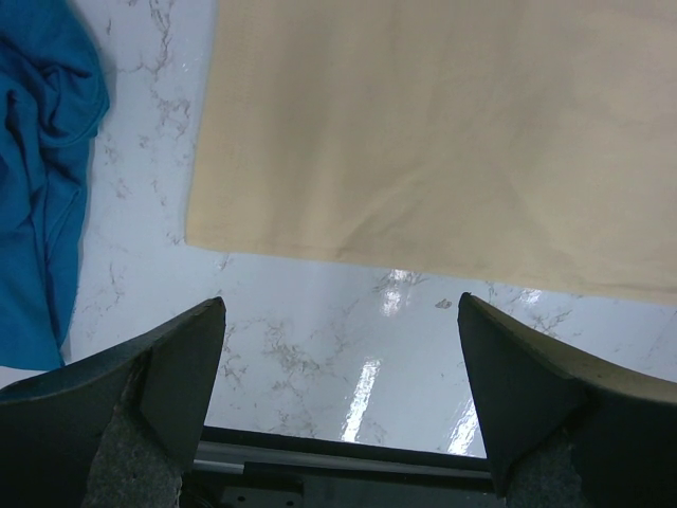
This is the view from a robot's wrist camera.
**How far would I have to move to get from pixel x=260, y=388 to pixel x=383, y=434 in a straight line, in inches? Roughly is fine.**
They're about 4 inches apart.

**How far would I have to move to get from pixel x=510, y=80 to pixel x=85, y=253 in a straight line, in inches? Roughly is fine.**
They're about 10 inches apart.

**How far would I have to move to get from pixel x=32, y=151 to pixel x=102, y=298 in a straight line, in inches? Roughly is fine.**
They're about 4 inches apart.

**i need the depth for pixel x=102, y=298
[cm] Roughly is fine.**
Roughly 26 centimeters from the viewpoint.

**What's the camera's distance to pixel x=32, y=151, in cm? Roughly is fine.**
20 centimeters, roughly.

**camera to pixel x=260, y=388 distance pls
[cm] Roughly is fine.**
It's about 30 centimeters away.

